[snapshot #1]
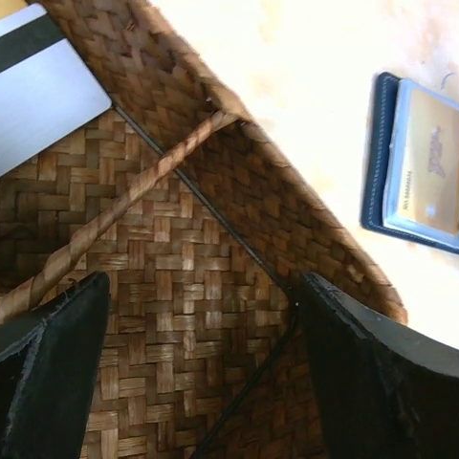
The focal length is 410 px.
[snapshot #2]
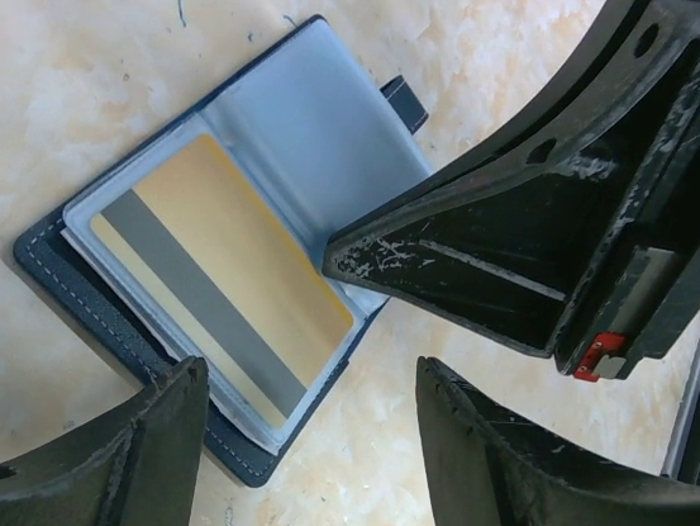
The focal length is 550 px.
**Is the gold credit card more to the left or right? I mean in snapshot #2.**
left

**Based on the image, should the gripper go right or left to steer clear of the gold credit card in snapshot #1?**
left

